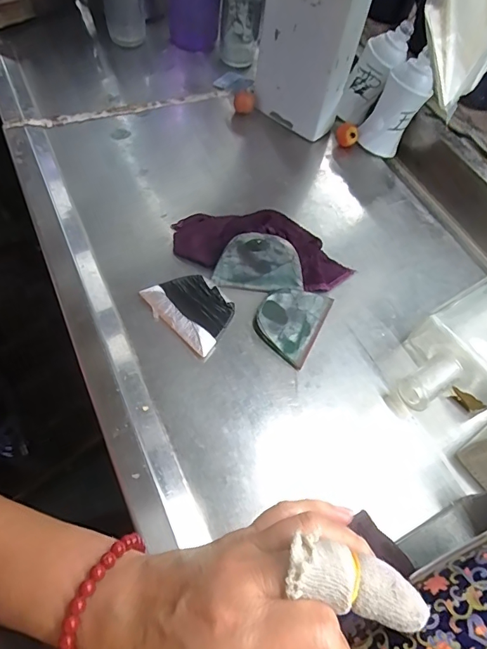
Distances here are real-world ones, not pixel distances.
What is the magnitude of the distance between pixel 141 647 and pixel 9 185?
1.215m

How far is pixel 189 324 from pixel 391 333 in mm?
193

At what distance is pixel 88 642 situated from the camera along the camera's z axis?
0.661ft

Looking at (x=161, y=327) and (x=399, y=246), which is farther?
(x=399, y=246)

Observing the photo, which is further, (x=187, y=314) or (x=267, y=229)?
(x=267, y=229)

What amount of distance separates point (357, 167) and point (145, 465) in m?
0.437

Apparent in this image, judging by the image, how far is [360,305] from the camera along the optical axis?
1.400ft

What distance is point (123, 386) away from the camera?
13.85 inches

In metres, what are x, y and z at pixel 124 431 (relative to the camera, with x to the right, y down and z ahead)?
(-0.091, 0.082, 0.330)

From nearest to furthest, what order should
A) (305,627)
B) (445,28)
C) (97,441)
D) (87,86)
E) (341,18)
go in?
(305,627)
(445,28)
(341,18)
(87,86)
(97,441)

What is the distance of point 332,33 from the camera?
45.0cm

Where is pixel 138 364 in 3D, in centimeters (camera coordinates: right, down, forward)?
(-9.0, 3.4, 36.9)

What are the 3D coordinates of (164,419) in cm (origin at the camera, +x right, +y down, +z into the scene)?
(-6.3, 7.6, 34.7)

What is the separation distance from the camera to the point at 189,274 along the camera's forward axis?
1.377ft

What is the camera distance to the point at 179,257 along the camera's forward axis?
17.04 inches

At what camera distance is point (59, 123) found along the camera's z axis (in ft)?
1.723

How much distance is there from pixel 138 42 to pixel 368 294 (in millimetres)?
509

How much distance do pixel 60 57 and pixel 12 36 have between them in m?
0.133

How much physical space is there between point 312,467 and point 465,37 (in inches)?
14.13

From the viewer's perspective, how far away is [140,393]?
0.354 metres

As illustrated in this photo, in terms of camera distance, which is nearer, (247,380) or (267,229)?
(247,380)

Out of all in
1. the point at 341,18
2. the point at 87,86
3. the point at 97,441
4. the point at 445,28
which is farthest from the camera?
the point at 97,441

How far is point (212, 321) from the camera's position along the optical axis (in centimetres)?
39.0
